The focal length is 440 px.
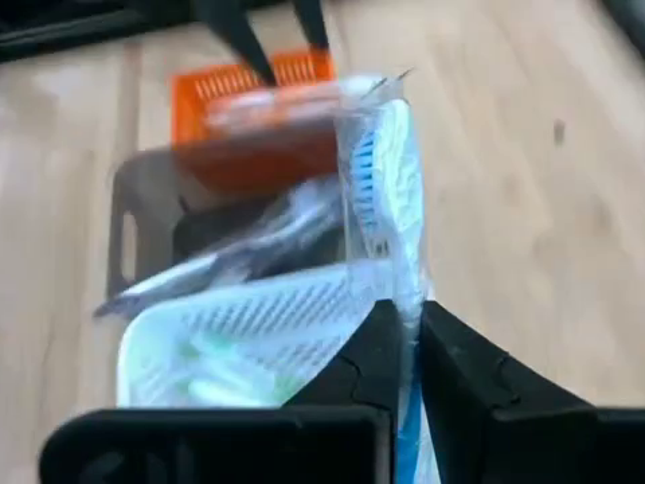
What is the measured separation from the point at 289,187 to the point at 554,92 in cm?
28.5

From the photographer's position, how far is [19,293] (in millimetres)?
407

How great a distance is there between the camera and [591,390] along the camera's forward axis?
295 millimetres

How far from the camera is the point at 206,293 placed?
28.5cm

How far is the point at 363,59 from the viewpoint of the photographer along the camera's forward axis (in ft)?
1.571

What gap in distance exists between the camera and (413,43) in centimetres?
48.0

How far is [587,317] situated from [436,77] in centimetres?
28.3

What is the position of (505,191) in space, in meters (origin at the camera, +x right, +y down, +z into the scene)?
(0.166, -0.046, 0.379)

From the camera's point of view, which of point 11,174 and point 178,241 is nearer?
point 178,241

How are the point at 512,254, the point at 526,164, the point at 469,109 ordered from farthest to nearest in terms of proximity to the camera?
1. the point at 469,109
2. the point at 526,164
3. the point at 512,254

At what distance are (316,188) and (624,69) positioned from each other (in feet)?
1.132

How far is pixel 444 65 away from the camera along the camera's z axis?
45.9cm

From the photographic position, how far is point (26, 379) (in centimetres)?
36.8

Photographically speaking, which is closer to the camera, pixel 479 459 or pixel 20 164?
pixel 479 459

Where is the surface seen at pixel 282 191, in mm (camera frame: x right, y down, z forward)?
(-36, -47, 415)

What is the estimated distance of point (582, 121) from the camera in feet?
1.308

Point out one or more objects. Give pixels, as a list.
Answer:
- blue toothbrush (380, 202)

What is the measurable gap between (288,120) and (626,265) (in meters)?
0.298
